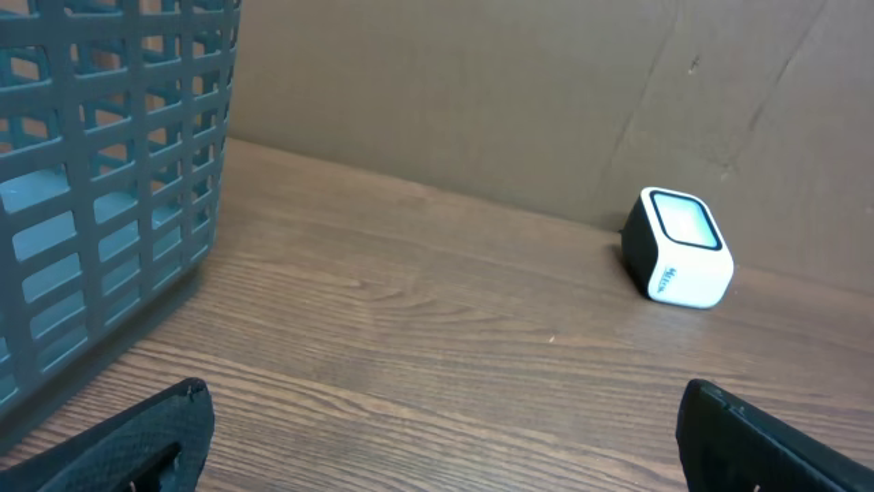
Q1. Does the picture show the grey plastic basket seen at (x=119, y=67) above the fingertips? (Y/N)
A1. Y.

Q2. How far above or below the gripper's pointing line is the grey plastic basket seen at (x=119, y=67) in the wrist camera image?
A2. 5.8cm up.

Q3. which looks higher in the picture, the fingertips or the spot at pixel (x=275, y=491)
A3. The fingertips.

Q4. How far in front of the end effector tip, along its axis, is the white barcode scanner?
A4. 34.0cm.

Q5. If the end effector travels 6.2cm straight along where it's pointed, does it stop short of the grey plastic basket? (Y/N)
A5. Y.

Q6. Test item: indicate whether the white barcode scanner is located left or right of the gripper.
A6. Right.

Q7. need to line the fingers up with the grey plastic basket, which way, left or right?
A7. Left.

